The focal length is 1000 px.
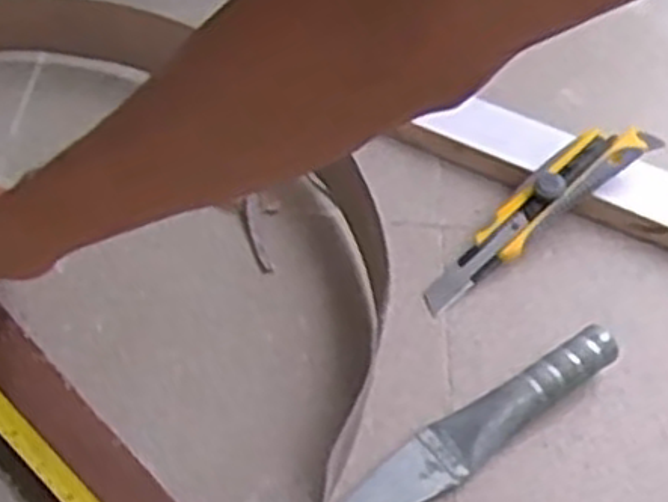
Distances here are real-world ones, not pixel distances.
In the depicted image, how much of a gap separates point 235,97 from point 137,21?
1.161 feet

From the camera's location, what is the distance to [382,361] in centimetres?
59.9

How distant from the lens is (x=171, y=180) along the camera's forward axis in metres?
0.439

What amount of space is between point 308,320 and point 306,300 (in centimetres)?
1.4

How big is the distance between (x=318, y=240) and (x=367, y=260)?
3.5cm

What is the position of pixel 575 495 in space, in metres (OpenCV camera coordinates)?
(0.133, 0.134, 0.552)

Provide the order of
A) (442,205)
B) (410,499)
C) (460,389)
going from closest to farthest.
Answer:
(410,499) < (460,389) < (442,205)

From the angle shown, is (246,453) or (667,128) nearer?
(246,453)

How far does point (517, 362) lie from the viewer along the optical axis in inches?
23.81

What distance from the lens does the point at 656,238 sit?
2.245 feet

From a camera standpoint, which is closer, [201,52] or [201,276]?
[201,52]

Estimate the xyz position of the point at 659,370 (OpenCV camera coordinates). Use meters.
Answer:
(0.198, 0.072, 0.611)

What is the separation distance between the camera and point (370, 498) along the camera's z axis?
53.4cm

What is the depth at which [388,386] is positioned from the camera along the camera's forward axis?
587mm

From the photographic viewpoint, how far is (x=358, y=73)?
35.7 centimetres

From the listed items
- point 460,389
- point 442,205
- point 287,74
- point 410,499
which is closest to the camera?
point 287,74

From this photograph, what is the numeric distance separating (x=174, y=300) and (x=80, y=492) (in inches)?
5.64

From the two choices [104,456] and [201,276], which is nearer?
[104,456]

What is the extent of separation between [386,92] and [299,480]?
0.852ft

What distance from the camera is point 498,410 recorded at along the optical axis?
56.1 centimetres

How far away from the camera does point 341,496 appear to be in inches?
21.07

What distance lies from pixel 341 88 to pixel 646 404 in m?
0.329

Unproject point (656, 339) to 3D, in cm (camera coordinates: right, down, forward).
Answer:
(20.1, 5.5, 62.6)
